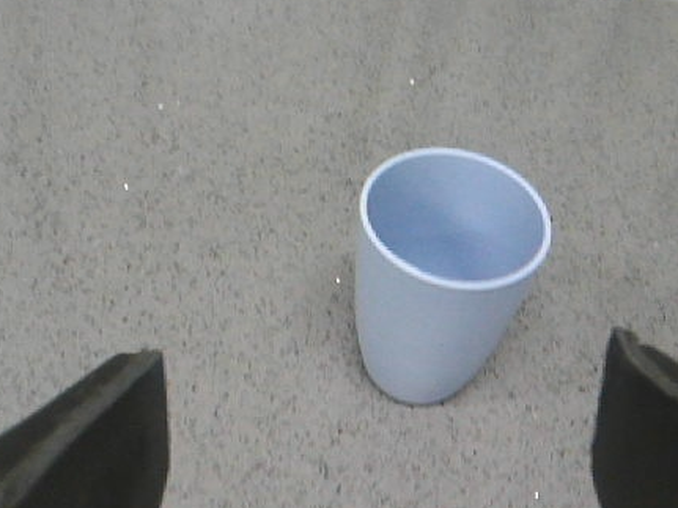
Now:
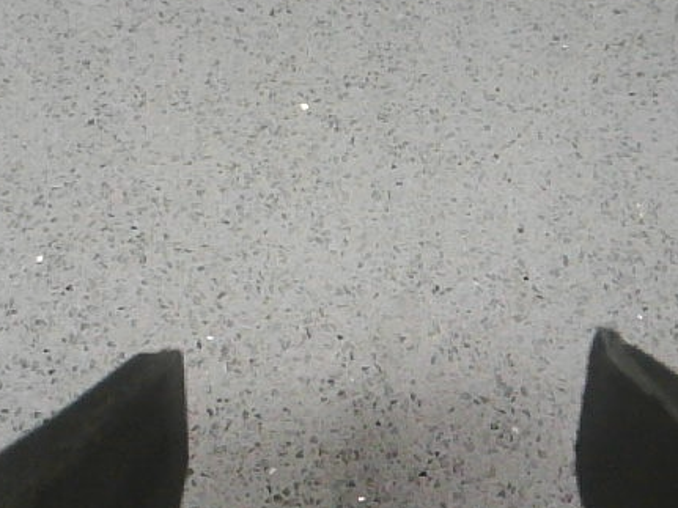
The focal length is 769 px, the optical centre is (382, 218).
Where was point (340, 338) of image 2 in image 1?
out of view
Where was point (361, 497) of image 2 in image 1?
out of view
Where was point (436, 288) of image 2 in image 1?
out of view
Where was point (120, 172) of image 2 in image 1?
hidden
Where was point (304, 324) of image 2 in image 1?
out of view
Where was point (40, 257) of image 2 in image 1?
out of view
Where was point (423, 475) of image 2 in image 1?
out of view
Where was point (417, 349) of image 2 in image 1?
out of view
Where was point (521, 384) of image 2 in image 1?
out of view
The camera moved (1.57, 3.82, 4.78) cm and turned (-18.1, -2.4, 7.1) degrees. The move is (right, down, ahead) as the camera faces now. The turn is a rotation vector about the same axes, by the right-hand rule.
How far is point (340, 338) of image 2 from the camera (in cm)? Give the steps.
Same point in image 1: out of view, so can't triangulate
Estimated depth ~ 27.1 cm
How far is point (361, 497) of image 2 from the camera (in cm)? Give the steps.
Same point in image 1: out of view, so can't triangulate
Estimated depth ~ 24.8 cm
